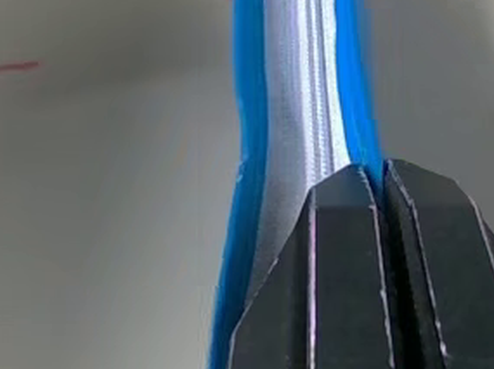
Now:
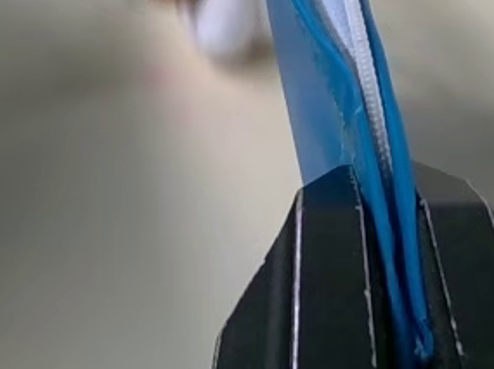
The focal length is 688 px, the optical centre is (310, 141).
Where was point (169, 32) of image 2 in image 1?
out of view
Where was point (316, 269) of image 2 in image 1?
on the gripper
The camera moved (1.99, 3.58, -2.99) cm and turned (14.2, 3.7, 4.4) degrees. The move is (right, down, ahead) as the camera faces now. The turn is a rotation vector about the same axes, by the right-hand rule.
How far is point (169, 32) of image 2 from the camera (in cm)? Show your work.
Match in image 1: out of view, so can't triangulate
Depth by eye ≈ 30.3 cm
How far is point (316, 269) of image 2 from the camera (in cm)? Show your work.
Match in image 1: it moves with the camera, so can't triangulate
Depth by eye ≈ 6.8 cm
